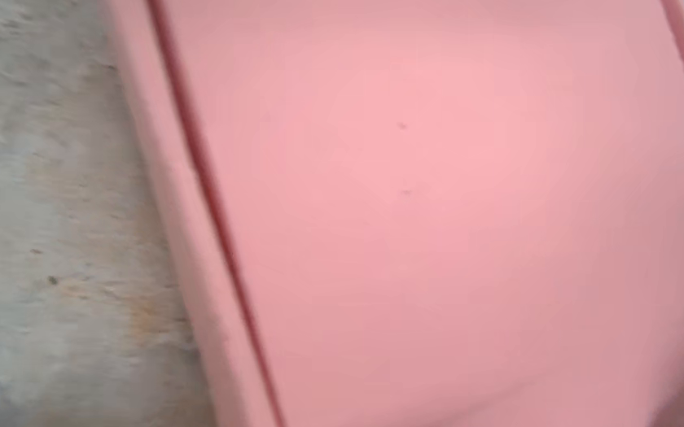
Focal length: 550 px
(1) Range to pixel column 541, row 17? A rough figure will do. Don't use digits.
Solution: fourteen centimetres
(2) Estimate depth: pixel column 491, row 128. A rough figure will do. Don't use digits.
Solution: thirteen centimetres
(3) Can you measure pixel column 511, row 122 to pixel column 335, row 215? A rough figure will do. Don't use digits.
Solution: five centimetres
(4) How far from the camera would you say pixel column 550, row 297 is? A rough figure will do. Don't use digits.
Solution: twelve centimetres
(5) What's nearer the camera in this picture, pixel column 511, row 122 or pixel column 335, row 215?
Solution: pixel column 335, row 215
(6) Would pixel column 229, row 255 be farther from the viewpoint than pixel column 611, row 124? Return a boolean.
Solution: false
